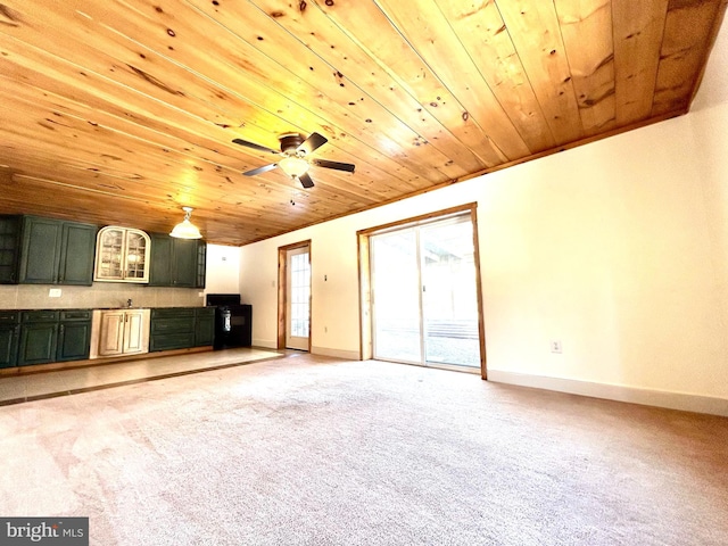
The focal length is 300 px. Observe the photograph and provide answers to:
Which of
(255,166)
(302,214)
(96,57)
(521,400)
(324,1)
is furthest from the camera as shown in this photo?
(302,214)

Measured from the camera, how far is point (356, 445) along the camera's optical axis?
1856 mm

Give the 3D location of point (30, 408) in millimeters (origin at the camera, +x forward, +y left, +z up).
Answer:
(2605, 2928, -1192)

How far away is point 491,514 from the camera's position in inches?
48.1

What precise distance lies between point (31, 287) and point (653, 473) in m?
7.56

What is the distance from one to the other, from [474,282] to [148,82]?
364 cm

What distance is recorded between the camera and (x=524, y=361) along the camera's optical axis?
10.2 feet

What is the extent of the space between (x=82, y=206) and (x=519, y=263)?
5.94 meters

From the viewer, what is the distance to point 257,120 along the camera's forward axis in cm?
241

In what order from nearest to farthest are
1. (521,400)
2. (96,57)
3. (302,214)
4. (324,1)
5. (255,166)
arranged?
(324,1) < (96,57) < (521,400) < (255,166) < (302,214)

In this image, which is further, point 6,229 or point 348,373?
point 6,229

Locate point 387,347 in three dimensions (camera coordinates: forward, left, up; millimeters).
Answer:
(4688, -368, -1176)

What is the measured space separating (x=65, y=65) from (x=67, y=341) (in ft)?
14.9

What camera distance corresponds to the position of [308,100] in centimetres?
221

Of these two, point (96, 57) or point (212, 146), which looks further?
point (212, 146)

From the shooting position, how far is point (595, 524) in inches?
45.6

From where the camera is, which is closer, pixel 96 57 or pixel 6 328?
pixel 96 57

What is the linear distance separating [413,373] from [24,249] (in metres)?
6.00

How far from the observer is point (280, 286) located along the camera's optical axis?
20.4 ft

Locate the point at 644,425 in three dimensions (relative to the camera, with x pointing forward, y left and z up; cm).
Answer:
(205, -193, -106)

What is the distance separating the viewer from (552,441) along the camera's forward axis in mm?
1851

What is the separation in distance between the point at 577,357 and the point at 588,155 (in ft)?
6.35

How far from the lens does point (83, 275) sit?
4961 millimetres
